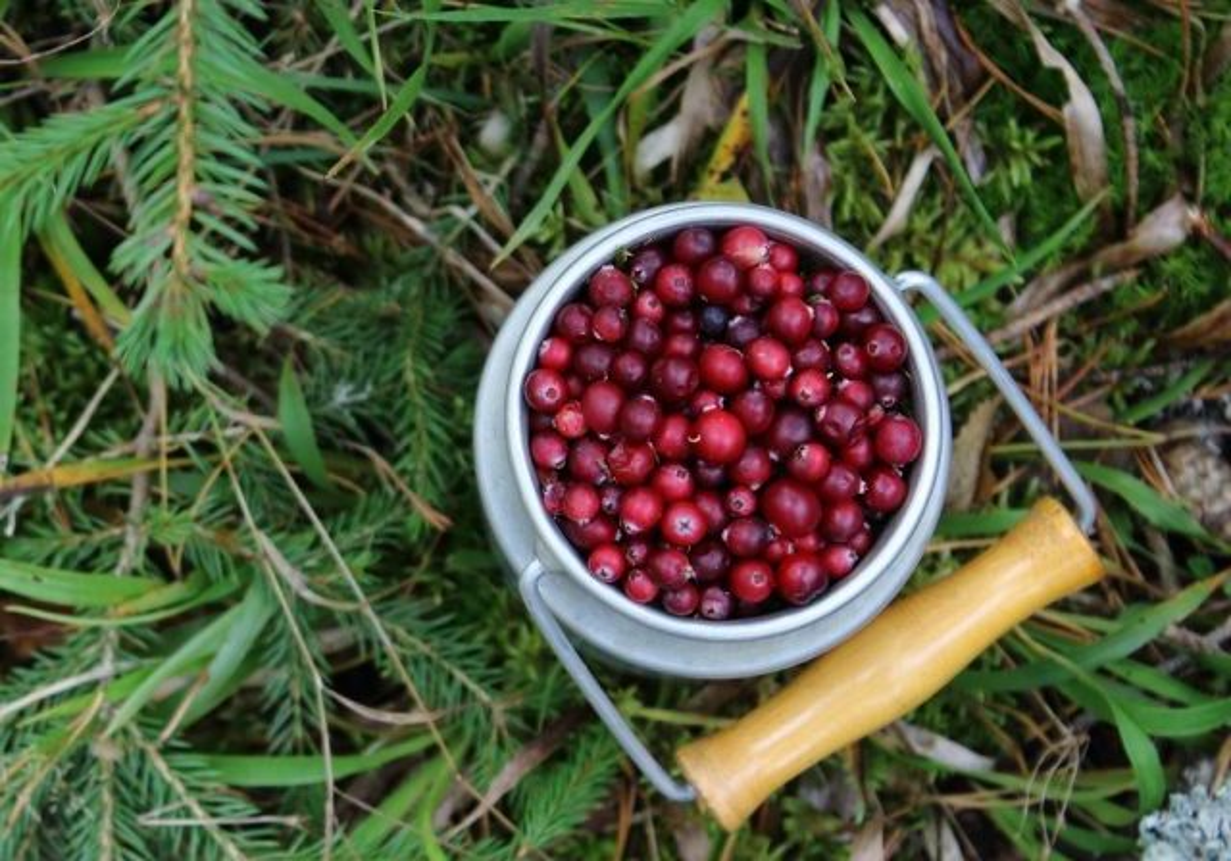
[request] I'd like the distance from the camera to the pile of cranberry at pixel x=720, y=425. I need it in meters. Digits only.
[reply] 0.425
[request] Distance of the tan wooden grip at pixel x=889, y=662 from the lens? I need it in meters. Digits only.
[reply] 0.454
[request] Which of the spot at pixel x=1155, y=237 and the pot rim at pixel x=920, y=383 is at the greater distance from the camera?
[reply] spot at pixel x=1155, y=237
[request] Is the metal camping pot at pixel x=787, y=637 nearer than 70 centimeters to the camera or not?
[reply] yes
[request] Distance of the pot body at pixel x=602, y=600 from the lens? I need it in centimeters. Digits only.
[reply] 42.0
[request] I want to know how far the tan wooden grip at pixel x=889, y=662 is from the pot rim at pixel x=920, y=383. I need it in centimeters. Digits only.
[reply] 6.6
